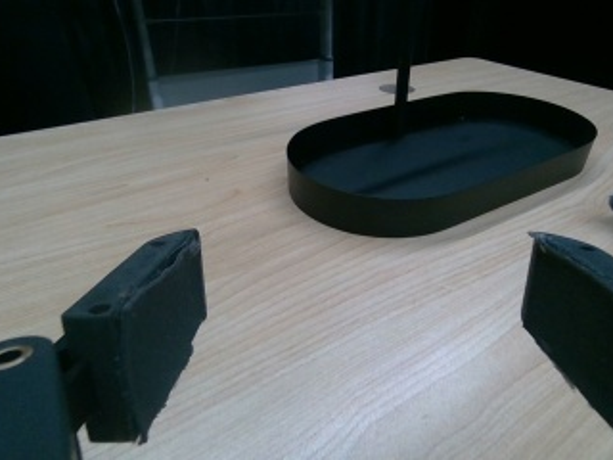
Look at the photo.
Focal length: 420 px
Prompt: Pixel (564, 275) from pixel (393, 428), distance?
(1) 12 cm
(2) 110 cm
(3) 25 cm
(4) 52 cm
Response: (1) 12 cm

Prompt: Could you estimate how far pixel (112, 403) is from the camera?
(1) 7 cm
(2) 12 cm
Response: (1) 7 cm

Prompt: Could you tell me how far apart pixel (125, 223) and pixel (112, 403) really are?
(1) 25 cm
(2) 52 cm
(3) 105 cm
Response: (1) 25 cm

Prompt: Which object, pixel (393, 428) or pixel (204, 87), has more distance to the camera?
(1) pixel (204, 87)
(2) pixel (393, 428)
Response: (1) pixel (204, 87)

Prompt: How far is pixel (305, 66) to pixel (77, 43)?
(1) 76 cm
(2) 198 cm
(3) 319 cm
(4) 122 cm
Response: (1) 76 cm

